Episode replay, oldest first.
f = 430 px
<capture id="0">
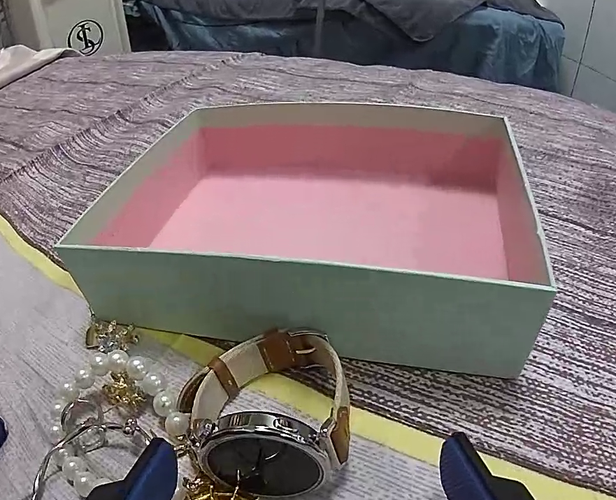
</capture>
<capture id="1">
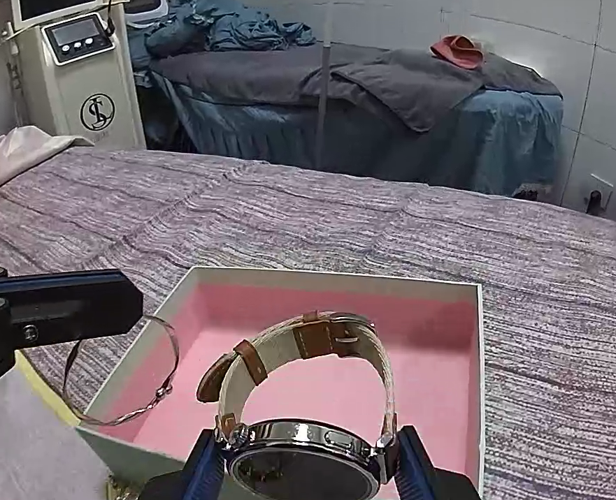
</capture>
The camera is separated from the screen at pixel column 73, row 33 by 119.2 centimetres.
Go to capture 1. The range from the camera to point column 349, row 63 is 96.0 centimetres.
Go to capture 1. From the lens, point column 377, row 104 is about 85.3 centimetres away.
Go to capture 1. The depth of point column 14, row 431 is 22.5 centimetres.
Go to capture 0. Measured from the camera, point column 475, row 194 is 24.7 centimetres away.
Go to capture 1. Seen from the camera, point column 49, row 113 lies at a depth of 121.7 centimetres.
